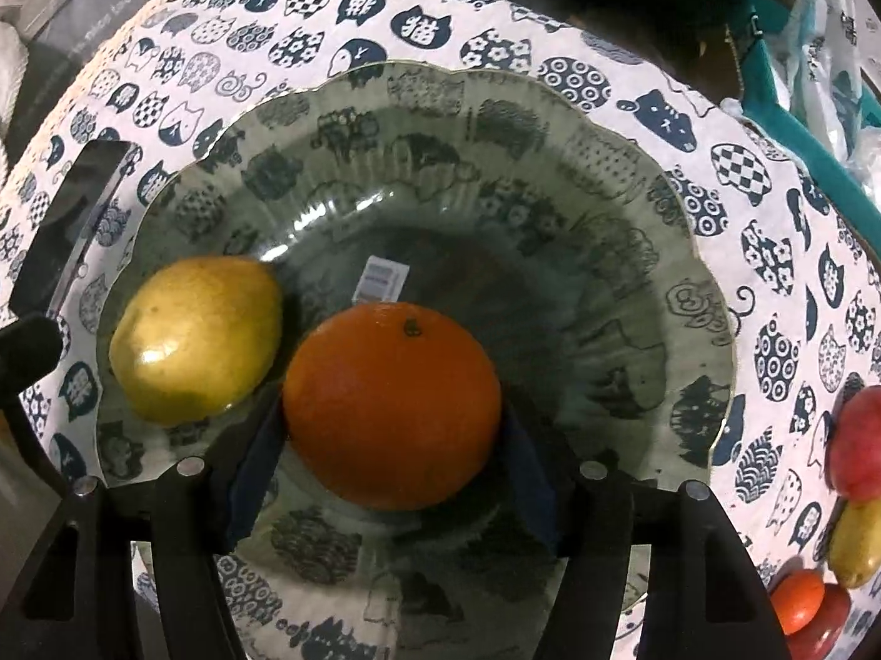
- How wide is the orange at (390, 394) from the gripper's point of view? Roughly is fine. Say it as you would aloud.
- Sixty millimetres
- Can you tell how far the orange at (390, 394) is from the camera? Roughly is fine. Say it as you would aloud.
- Ninety millimetres
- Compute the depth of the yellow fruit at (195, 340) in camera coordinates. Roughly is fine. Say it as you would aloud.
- One hundred twenty-two millimetres
